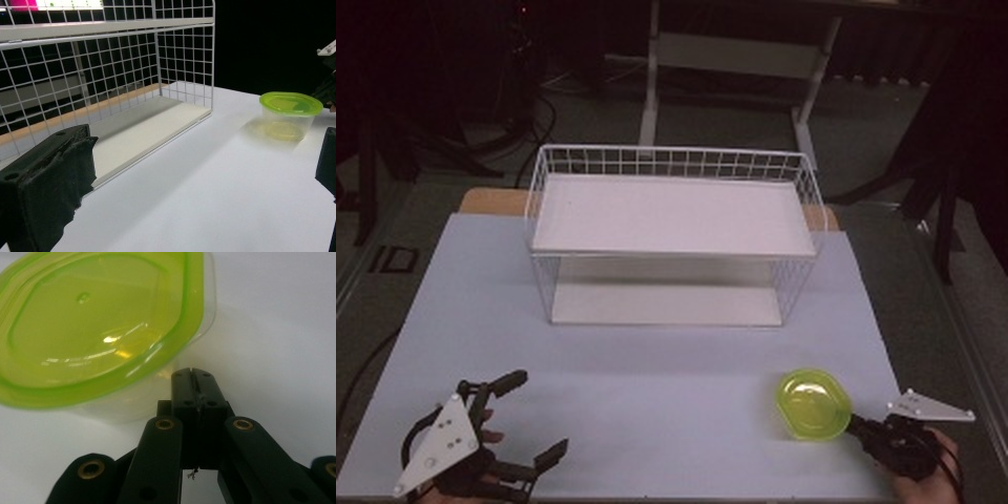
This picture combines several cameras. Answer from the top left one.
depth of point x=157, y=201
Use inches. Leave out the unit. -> 11.3
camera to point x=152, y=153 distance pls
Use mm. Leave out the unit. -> 383
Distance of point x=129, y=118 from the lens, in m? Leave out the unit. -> 0.480
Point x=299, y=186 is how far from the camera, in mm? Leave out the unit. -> 289
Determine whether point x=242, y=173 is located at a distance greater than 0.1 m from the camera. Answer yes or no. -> yes
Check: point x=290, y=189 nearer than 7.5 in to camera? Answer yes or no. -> no
